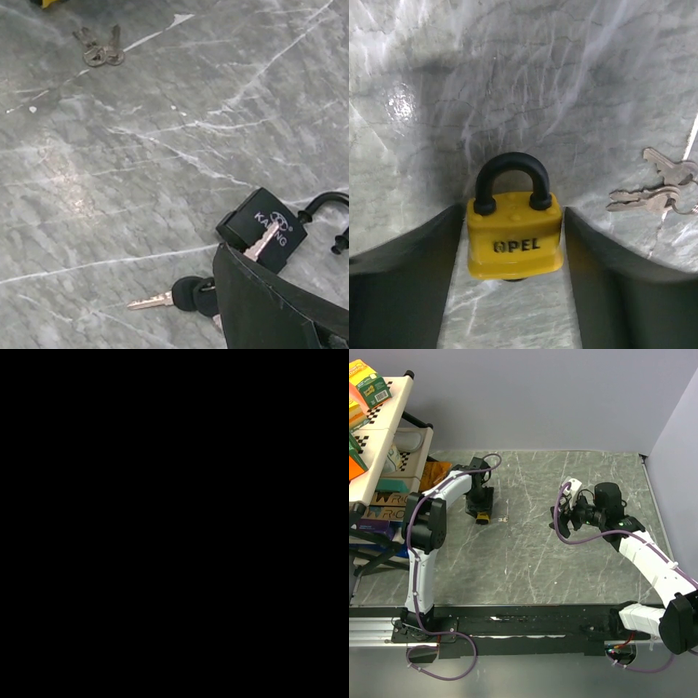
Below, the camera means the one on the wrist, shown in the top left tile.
(1) Measure the sideways offset of the black-headed key located at <179, 296> from the jaws.
Options: 53 millimetres right | 53 millimetres left
Solution: 53 millimetres right
(2) Work out how far the black-headed key located at <179, 296> is from the camera's viewpoint.
Options: 324 millimetres | 712 millimetres | 148 millimetres
Solution: 324 millimetres
(3) The black padlock located at <266, 230>, left of the hand or right of it?
Options: right | left
Solution: right
(4) How much does the wrist need to advance for the fingertips to be even with the black padlock located at <266, 230>?
Options: 109 millimetres | 228 millimetres
Solution: 109 millimetres
